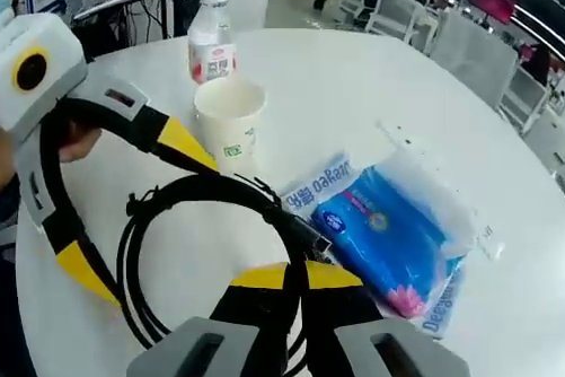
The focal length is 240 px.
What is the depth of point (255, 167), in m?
0.274
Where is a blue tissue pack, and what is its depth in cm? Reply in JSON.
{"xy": [388, 237], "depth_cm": 18.0}
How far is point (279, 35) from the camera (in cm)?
59.4
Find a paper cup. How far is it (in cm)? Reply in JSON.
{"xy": [230, 121], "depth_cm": 20.1}
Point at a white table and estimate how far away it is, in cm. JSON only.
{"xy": [383, 95], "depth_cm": 44.9}
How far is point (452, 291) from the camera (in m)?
0.168
